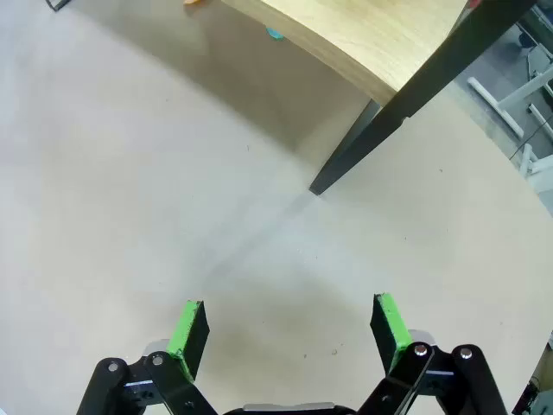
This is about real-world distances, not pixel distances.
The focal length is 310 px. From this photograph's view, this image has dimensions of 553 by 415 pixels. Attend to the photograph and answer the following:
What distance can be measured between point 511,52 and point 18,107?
8.106 ft

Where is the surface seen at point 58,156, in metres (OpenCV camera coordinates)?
(-0.210, -0.058, 0.244)

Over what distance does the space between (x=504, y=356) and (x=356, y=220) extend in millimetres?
258

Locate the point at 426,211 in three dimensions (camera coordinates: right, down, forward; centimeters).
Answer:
(14.7, -0.5, 28.3)

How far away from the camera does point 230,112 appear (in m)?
0.271

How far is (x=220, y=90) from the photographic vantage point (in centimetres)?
27.4

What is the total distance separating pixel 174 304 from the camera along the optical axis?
241 mm

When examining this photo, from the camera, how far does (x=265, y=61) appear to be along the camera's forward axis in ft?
0.934

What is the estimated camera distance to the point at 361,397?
0.812 ft

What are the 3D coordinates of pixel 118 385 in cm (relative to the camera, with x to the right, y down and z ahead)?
(-5.0, 5.3, 7.9)

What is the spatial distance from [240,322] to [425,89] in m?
0.216

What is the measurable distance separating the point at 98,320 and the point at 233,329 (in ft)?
0.393

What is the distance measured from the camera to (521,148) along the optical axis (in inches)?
51.84

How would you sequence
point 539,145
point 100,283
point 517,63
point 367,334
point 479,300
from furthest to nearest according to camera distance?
point 517,63 → point 539,145 → point 479,300 → point 367,334 → point 100,283

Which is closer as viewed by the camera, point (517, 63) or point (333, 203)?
point (333, 203)

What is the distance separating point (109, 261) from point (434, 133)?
34.5cm

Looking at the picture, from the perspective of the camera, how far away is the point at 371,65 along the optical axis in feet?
0.363

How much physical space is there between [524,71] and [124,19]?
91.99 inches

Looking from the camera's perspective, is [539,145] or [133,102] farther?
[539,145]

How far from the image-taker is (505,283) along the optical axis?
0.286 metres

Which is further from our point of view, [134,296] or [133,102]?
[133,102]

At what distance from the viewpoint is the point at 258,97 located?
0.277 metres

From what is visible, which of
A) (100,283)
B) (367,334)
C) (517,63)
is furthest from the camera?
(517,63)
